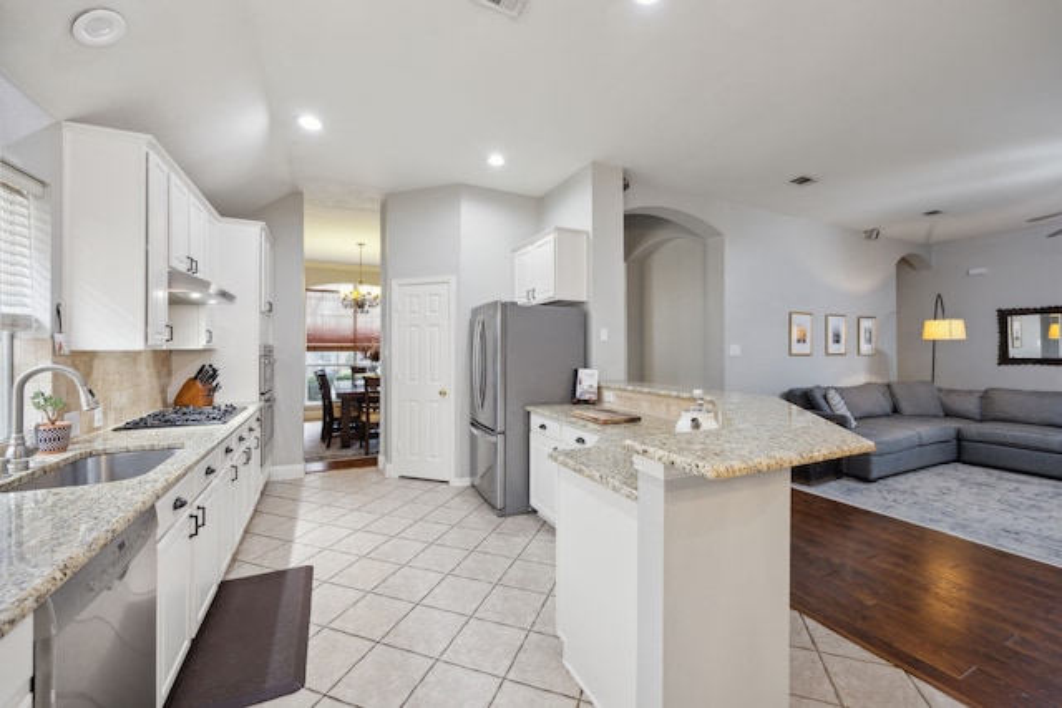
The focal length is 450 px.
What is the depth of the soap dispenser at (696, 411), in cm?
173.6
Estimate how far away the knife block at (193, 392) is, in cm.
327.7
